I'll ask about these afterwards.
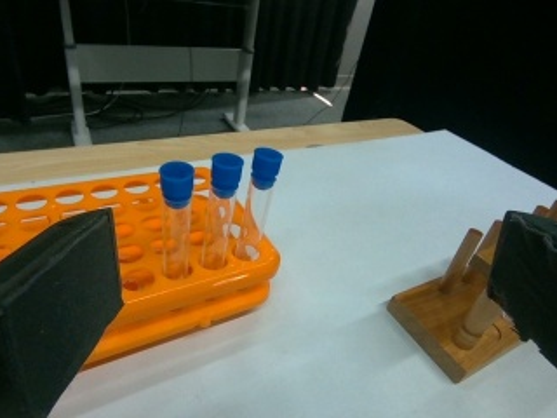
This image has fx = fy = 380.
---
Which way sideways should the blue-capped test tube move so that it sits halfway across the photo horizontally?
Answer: right
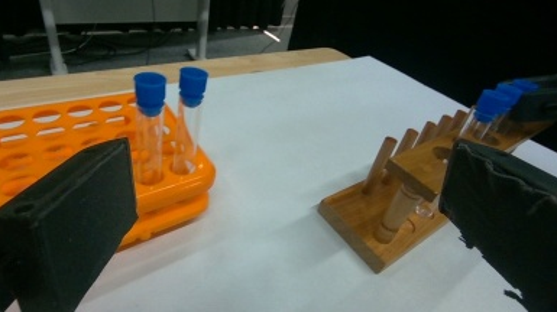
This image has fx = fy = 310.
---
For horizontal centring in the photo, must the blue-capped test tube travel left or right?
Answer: right
